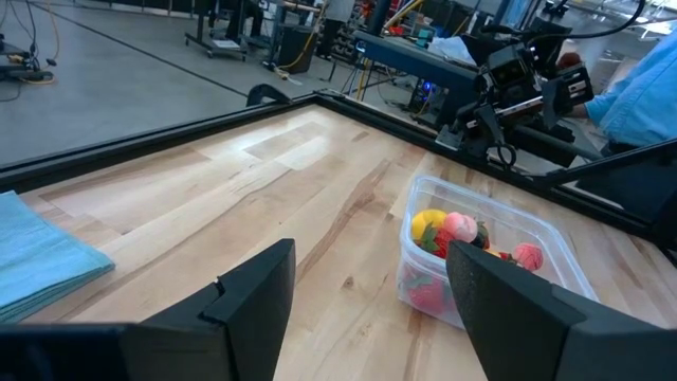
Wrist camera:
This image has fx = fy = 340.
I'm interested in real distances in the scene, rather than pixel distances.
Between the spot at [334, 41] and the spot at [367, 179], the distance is 3.769 meters.
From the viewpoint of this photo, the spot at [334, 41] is 3.899 meters away.
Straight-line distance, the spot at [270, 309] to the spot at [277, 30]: 3.878 meters.
